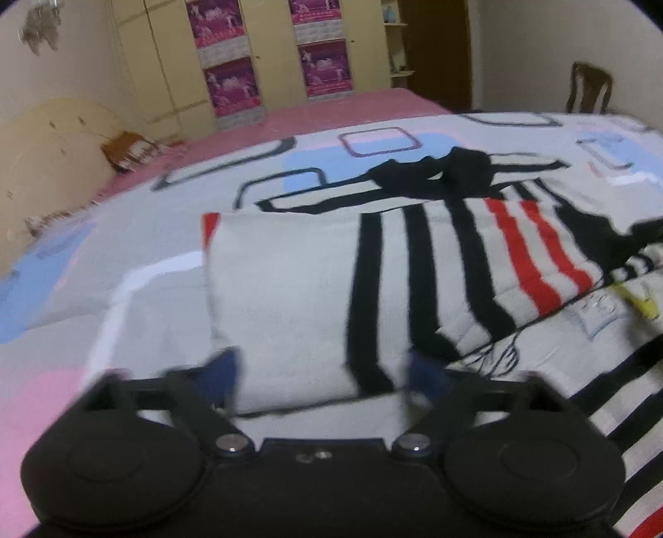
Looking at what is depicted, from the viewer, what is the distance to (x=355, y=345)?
16.6 cm

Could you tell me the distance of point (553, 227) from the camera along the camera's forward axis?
21.2 cm

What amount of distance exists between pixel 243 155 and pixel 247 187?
5.41 inches

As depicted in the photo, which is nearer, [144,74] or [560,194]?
[560,194]

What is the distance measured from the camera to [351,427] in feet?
0.433

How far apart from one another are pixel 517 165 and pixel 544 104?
2653mm

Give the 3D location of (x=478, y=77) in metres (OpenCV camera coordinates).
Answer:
(1.657, -2.236, 2.501)

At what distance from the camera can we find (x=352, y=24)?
1.759 metres

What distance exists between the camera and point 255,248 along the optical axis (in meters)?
0.246

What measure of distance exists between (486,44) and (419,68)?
0.866 metres

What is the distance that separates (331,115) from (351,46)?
1111 mm

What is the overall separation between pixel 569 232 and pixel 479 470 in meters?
0.258

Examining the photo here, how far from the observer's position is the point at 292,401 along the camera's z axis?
0.145 metres

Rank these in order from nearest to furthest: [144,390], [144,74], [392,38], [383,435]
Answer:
[144,390] → [383,435] → [144,74] → [392,38]

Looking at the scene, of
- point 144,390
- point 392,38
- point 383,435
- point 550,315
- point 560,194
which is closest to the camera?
point 144,390

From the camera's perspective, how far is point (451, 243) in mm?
211

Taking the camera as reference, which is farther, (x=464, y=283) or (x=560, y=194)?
(x=560, y=194)

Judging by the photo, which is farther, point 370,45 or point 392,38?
point 392,38

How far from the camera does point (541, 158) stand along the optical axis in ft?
1.046

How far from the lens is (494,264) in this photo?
188mm

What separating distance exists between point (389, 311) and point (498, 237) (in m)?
0.108

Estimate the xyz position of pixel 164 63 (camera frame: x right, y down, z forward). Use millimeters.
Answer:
(-1224, -1654, 1639)

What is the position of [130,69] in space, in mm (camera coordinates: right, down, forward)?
(-1501, -1631, 1570)
